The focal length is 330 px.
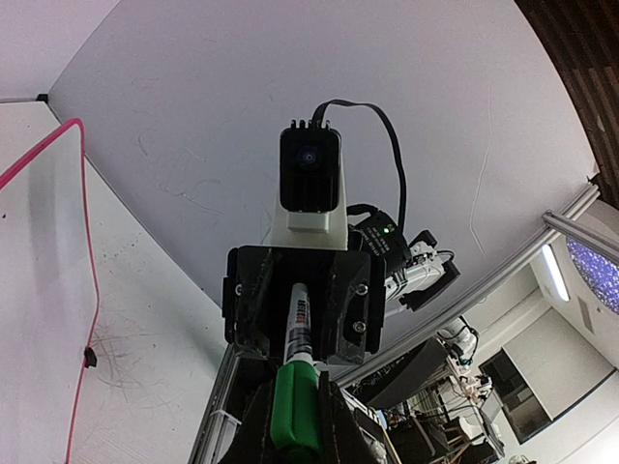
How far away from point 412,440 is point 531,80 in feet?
5.901

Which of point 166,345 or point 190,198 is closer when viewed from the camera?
point 166,345

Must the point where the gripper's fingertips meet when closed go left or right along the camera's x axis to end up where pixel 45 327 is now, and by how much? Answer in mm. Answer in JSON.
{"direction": "left", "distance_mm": 230}

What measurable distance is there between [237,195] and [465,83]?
20.90 inches

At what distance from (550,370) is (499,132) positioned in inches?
194.81

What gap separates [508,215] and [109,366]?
0.823m

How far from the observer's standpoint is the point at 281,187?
195mm

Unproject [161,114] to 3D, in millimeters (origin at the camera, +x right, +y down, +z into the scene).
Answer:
(-296, -236, 626)

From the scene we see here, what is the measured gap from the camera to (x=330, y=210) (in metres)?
0.195

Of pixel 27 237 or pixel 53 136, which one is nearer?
pixel 27 237

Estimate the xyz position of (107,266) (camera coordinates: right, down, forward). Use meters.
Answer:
(-0.337, 0.070, 0.505)

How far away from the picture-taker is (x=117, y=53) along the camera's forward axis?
58.4 centimetres

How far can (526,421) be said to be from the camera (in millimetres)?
3342

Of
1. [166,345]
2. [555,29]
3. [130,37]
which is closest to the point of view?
[166,345]

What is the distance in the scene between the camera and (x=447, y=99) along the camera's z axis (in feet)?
1.928

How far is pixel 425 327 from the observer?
0.738m

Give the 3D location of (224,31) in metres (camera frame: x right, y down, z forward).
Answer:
(-0.154, -0.392, 0.573)

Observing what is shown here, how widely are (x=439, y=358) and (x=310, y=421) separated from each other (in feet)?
5.226

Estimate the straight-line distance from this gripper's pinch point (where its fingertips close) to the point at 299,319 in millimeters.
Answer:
38

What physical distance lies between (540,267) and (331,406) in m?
5.547

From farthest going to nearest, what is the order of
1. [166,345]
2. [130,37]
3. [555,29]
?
1. [555,29]
2. [130,37]
3. [166,345]

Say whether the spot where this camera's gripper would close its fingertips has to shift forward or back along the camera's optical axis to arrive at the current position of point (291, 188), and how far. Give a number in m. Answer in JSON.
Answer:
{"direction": "forward", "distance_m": 0.101}

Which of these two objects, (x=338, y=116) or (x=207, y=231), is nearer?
(x=338, y=116)

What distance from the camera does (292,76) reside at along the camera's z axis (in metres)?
0.598

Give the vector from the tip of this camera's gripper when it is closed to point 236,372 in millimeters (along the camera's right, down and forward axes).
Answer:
(-124, 229, 487)

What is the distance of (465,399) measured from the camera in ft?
7.970

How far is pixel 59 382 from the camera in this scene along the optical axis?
24.5cm
